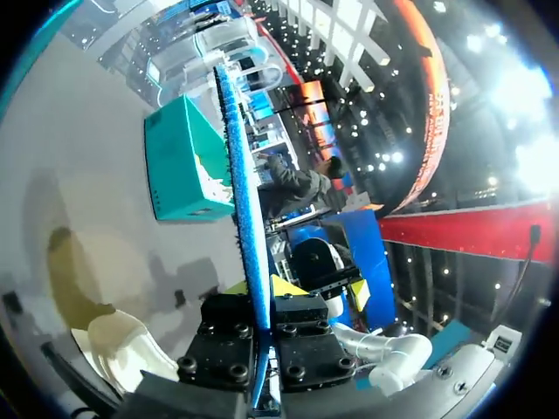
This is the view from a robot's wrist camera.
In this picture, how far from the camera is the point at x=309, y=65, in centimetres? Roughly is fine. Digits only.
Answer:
592
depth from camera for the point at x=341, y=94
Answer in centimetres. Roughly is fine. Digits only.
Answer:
534
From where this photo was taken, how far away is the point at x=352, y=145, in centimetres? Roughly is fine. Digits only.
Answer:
604
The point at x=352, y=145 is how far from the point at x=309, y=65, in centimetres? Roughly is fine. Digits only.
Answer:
391
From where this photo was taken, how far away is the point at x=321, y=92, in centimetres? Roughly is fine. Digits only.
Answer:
623
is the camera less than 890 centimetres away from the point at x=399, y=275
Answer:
yep
